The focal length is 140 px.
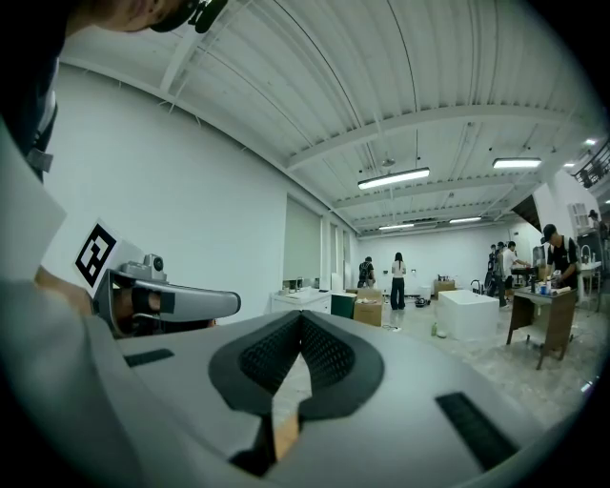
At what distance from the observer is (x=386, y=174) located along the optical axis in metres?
2.08

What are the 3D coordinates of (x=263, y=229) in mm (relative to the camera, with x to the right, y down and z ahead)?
(-532, -164, 1902)

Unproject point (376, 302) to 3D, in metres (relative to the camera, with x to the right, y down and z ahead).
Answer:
(1.477, 1.240, 2.593)

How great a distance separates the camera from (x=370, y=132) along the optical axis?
1.36 m

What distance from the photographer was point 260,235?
1.85 m

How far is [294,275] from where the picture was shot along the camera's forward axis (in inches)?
101.72

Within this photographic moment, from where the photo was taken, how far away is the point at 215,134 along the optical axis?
1.34 meters

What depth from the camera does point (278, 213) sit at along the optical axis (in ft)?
7.12

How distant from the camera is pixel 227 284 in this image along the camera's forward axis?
55.09 inches

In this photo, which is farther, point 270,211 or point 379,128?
point 270,211

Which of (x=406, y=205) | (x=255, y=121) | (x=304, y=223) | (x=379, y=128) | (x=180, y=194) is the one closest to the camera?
(x=180, y=194)

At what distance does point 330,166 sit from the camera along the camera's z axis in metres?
2.26

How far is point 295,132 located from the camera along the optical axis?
160.0 cm

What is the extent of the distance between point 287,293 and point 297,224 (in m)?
1.38

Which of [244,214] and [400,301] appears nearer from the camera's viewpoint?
[244,214]

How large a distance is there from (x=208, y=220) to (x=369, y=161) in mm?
2442

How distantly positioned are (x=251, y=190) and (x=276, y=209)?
0.50m

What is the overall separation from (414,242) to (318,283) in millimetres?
3827

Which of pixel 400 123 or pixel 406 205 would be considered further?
pixel 406 205

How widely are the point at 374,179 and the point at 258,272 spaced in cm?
221.3

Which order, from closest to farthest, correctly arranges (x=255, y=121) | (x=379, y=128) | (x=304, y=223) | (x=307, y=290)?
(x=379, y=128), (x=255, y=121), (x=307, y=290), (x=304, y=223)

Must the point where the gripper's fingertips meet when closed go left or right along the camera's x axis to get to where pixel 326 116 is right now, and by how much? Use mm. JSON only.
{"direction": "right", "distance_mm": 283}

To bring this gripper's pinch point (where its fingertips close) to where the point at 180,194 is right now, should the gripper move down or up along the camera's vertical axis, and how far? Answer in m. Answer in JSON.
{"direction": "up", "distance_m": 0.489}

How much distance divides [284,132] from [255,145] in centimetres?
41.0

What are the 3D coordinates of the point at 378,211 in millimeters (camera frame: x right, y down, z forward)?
(2285, -911, 3982)

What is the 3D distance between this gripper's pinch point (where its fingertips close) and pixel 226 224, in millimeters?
1611

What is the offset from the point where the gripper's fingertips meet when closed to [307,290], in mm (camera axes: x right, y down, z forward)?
(85, 796, 2311)
